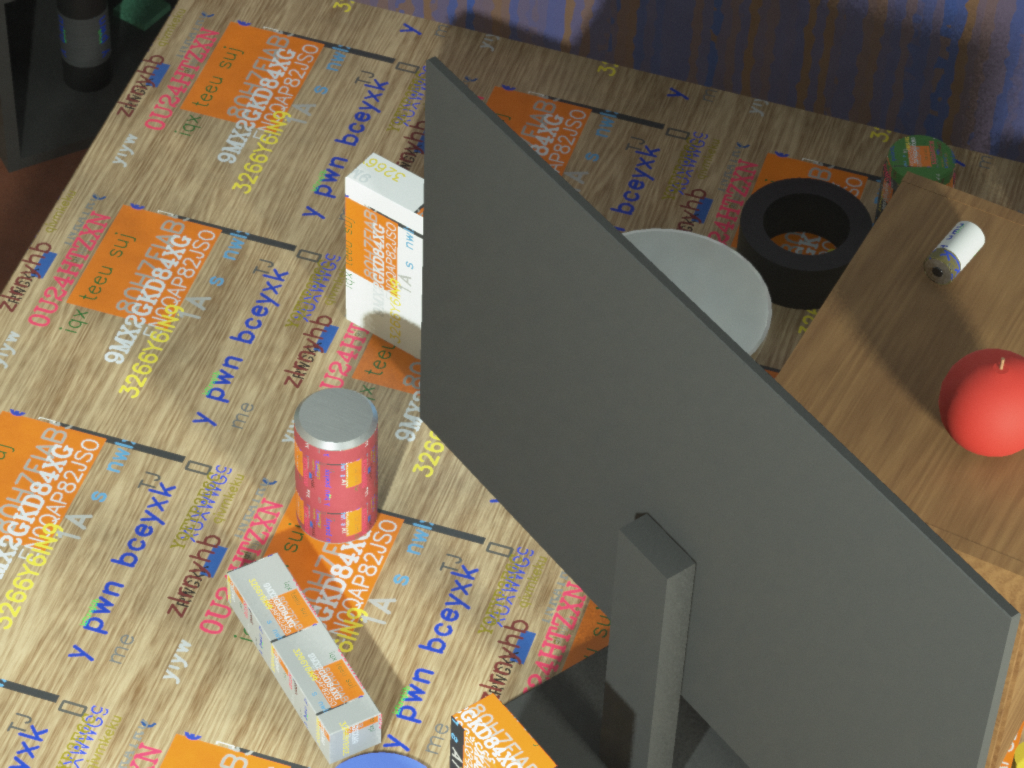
> Could you estimate how far the battery at 954,252 is from the camera?
In camera coordinates, the battery at 954,252 has a depth of 2.49 m.
> Distance between the box at 385,251 and the battery at 954,252 please
A string stretched from the box at 385,251 to the battery at 954,252 would measure 0.49 m.
> Is the distance from the camera to the box at 385,251 greater than the distance to the spot at 517,141? Yes or no?
yes
> Say whether the spot at 809,196 sits closer to the lens than the spot at 502,429 does. Yes or no?
no
> From where the camera stands, is the spot at 103,98 or the spot at 348,521 closer?
Between the spot at 348,521 and the spot at 103,98, the nearer to the camera turns out to be the spot at 348,521.
> how far the spot at 103,98 from the spot at 809,196
The direct distance between the spot at 103,98 and the spot at 809,196 works out to 1.32 m.
